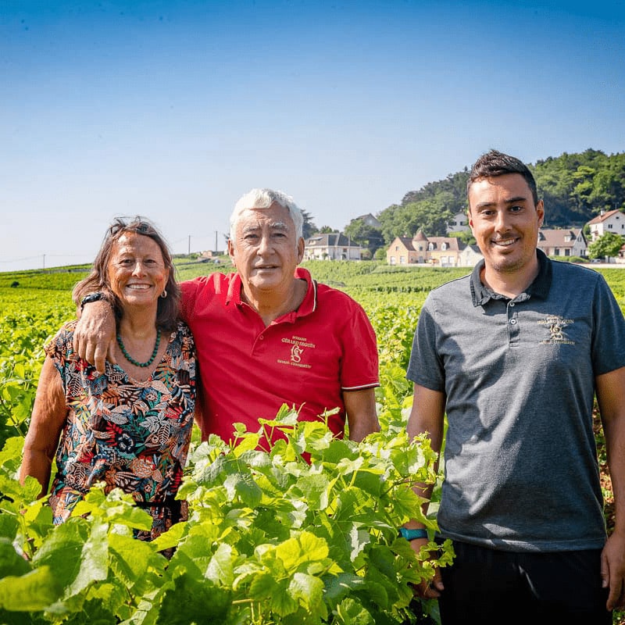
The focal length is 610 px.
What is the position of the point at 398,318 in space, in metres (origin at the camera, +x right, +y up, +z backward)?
(1.55, -0.11, -11.00)

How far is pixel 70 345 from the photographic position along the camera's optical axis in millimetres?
2420

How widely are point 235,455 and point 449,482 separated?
46.0 inches

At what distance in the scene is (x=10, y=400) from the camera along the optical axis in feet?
10.8

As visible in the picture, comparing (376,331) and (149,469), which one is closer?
(149,469)

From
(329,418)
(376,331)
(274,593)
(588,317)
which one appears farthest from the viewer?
(376,331)

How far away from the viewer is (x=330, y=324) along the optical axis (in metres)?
2.64

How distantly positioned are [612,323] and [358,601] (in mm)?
1393

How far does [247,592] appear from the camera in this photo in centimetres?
110

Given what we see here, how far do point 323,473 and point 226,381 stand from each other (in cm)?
118

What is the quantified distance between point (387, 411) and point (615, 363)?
99 centimetres

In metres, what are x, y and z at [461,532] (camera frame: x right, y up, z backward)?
(0.55, -0.81, -2.24)

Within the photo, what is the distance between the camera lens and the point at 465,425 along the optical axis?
2.26 metres

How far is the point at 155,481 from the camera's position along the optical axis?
2.38 m

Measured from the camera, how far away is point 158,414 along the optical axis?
7.82 feet

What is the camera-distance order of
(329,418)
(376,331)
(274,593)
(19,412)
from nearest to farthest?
(274,593) → (329,418) → (19,412) → (376,331)

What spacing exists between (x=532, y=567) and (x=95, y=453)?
5.43 feet

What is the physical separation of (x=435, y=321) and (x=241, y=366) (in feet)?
2.75

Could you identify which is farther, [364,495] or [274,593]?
[364,495]

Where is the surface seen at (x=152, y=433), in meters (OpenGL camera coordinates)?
(-0.62, -0.47, -2.35)

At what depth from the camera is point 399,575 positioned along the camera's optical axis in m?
1.66

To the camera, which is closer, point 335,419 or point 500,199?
point 500,199

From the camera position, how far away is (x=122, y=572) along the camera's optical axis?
1.06m
